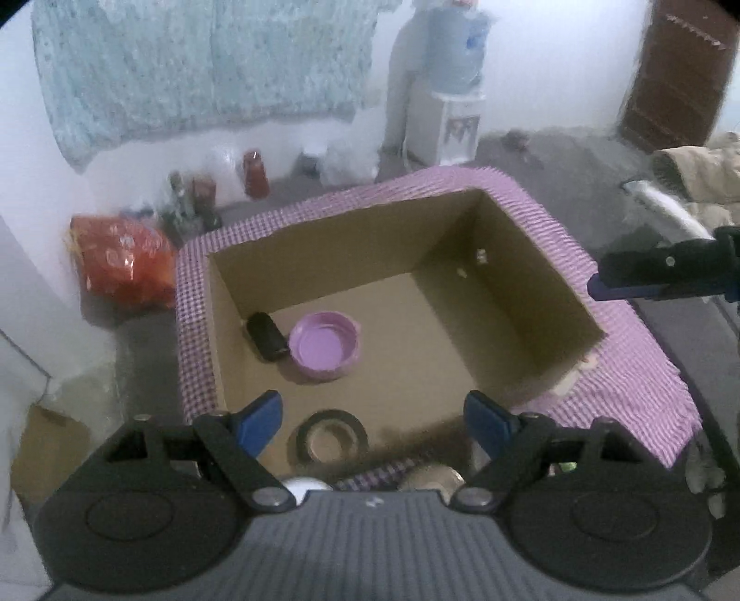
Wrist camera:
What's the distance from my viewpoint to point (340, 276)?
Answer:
Roughly 40.1 cm.
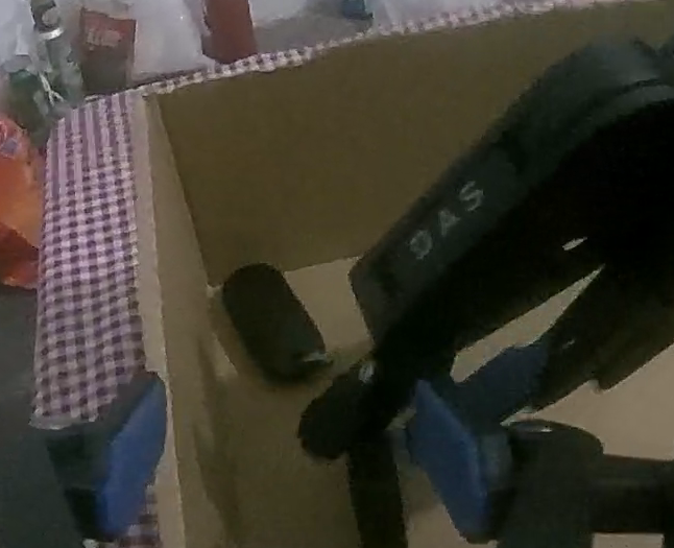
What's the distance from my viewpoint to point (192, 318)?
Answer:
Roughly 28.5 cm.
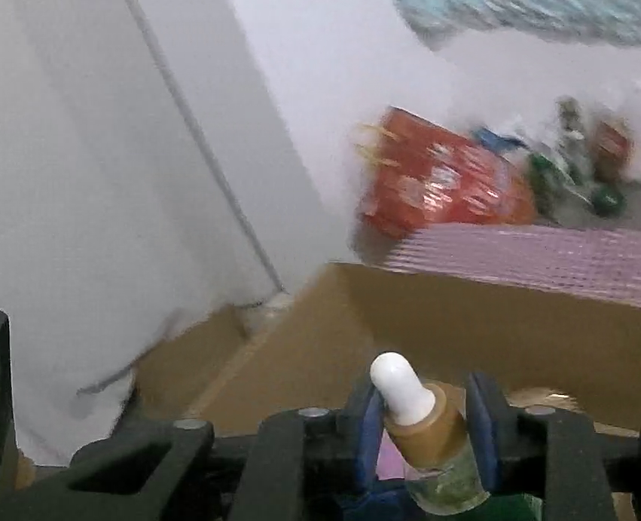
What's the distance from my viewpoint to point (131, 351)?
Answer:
Roughly 128.9 cm.
